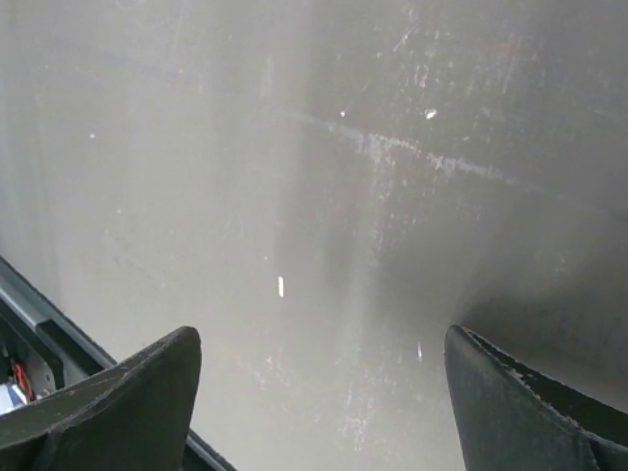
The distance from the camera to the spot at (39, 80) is 0.30 metres.
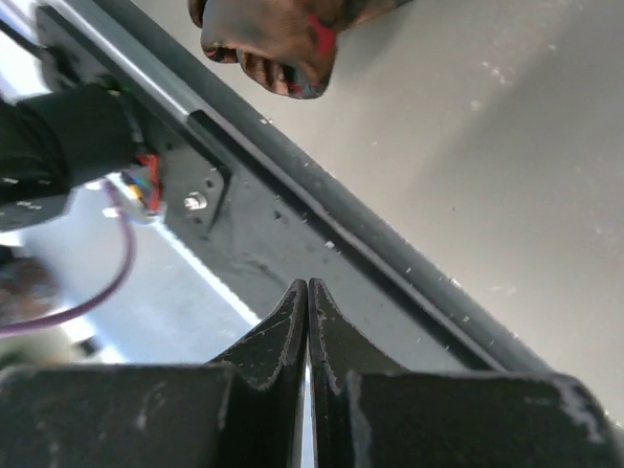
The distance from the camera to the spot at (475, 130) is 0.17 metres.
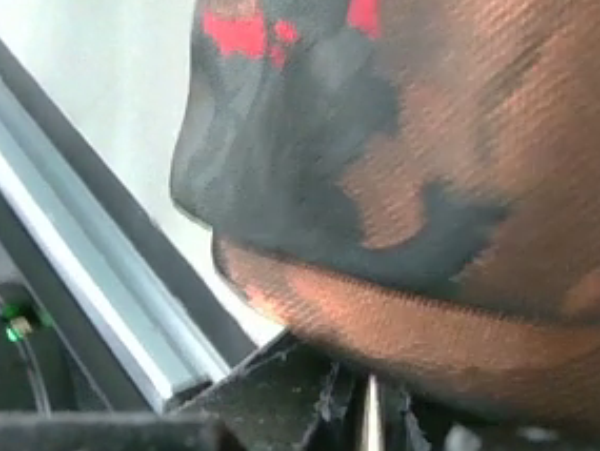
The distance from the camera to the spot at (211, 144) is 0.09 metres.
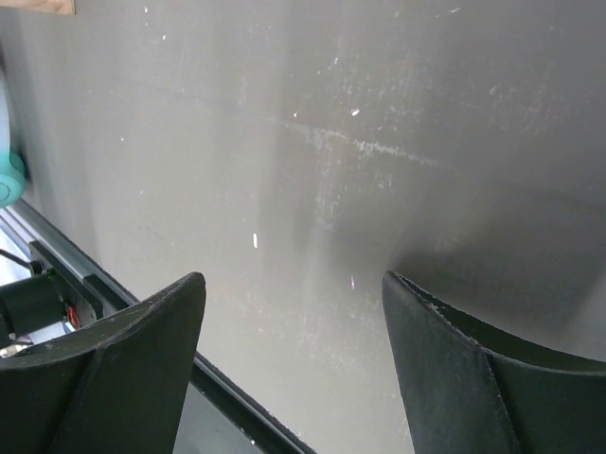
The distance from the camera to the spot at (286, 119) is 0.16 metres.
